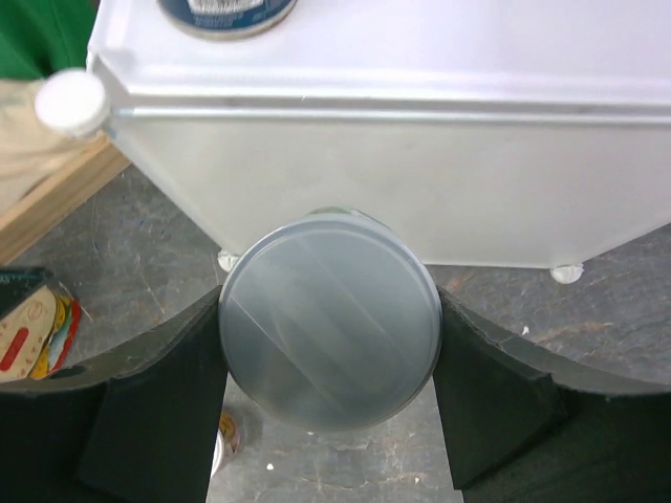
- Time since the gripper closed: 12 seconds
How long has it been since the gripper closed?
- 12 seconds
- Let me check the distance from the small can at <330, 334> to pixel <580, 47>.
- About 20.4 centimeters.
- Can you estimate how far pixel <51, 182> is from pixel <281, 285>?
- About 50.2 centimeters.
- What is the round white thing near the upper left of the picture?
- A white knob or cap
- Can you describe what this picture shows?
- A dark two-fingered gripper holds a round, grey-ended object in front of a white shelf or table, with a grey marbled floor below.
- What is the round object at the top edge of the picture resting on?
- It is resting on the white surface.
- Range to the small can at <330, 334>?
- About 12.1 centimeters.
- Work out how far pixel <281, 285> is from the camera's viewpoint.
- About 11.8 centimeters.
